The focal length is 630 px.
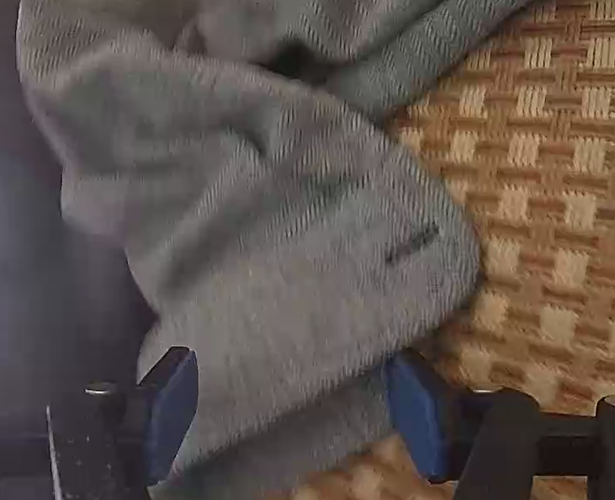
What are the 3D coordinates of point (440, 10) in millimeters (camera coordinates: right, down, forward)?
(39, -70, 172)

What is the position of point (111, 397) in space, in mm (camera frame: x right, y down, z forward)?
(-32, 24, 96)

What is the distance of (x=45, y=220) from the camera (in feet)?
0.78

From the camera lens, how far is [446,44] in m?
0.17

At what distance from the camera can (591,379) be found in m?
0.14

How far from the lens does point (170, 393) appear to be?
109 millimetres

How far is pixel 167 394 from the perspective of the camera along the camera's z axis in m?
0.11

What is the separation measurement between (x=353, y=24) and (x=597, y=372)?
126mm

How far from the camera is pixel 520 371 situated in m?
0.15

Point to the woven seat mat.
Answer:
[598,238]

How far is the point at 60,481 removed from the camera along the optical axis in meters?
0.07

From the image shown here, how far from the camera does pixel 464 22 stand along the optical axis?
0.17 metres

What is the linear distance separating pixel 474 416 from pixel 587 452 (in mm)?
21
